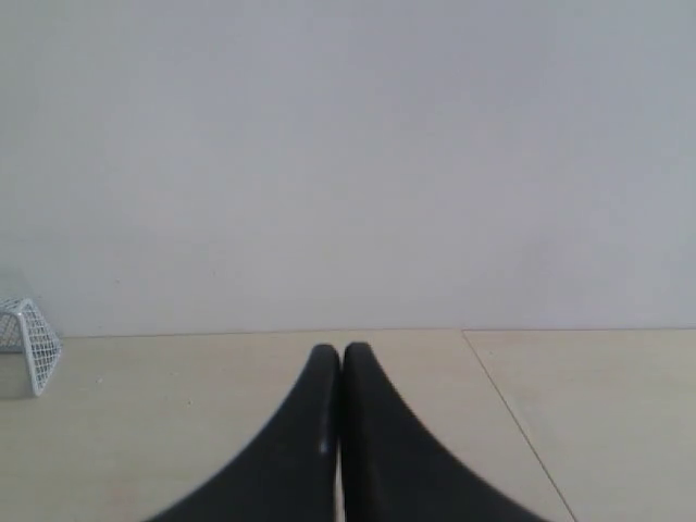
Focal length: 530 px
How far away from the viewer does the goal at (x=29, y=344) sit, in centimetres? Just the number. 62.2
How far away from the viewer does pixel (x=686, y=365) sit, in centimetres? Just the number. 82.0
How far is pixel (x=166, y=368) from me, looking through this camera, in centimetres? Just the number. 71.3
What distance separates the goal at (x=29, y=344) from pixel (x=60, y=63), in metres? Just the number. 0.317
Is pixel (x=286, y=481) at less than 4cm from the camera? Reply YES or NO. NO
